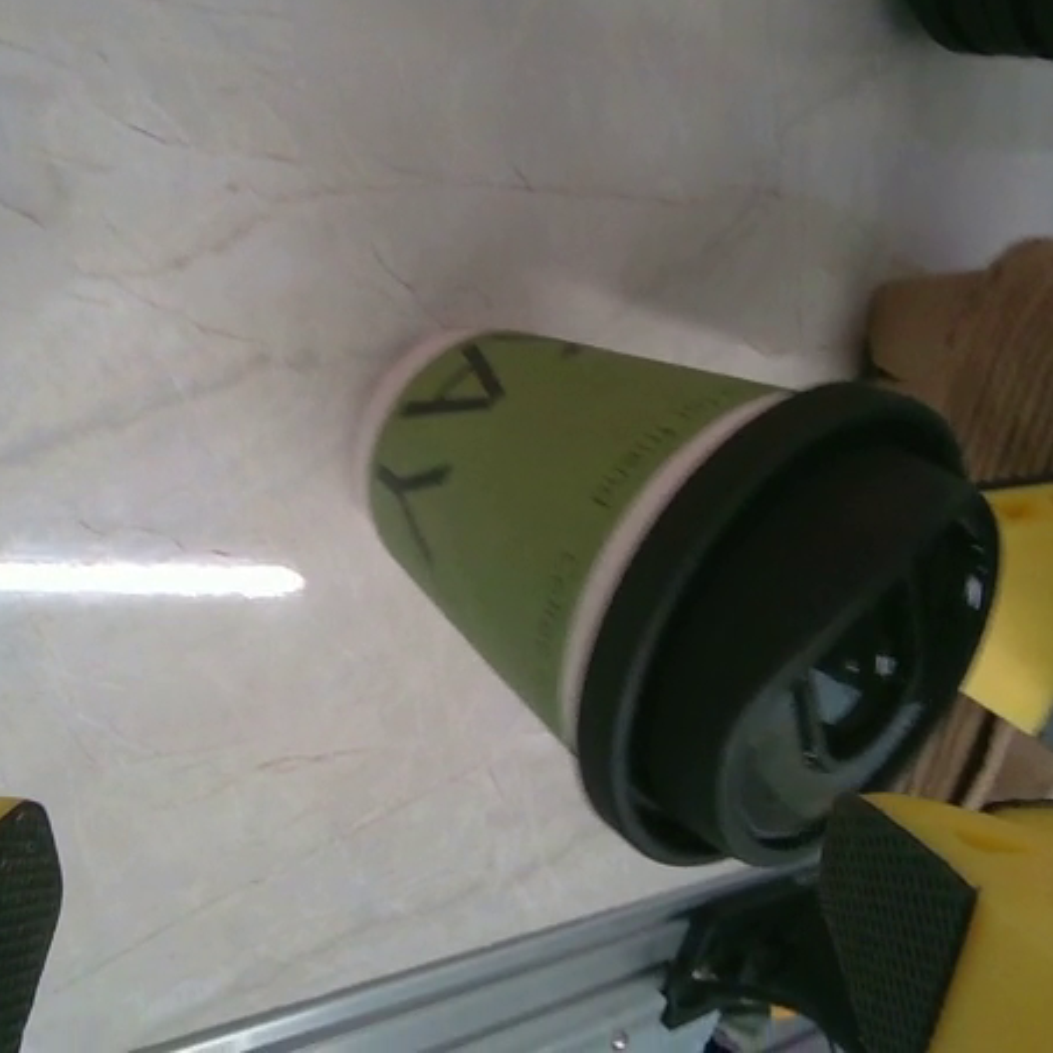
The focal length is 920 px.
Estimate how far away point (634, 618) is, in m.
0.133
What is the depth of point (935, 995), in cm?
7.4
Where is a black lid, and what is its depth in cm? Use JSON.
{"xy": [800, 609], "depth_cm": 12.4}
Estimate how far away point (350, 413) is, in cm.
21.8
